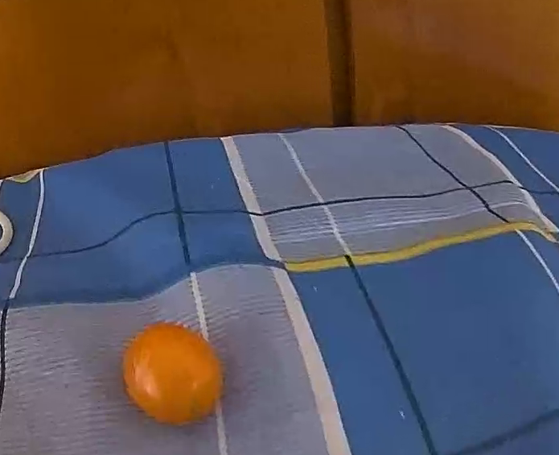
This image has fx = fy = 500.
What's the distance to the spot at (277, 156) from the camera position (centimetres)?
32.3 centimetres.
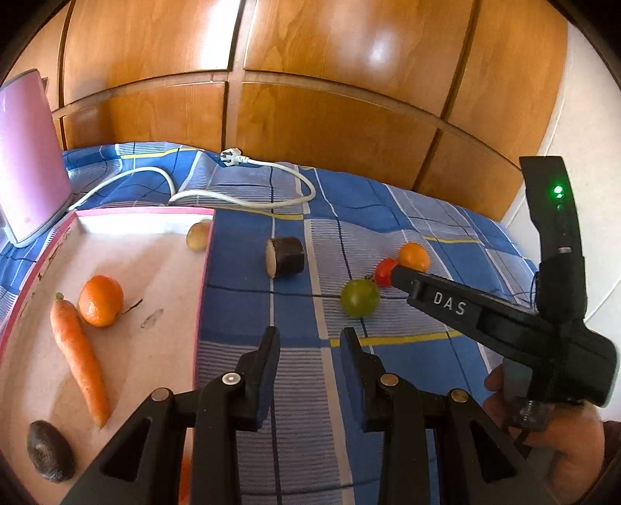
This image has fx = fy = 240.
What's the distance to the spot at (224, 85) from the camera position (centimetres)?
27.4 centimetres.
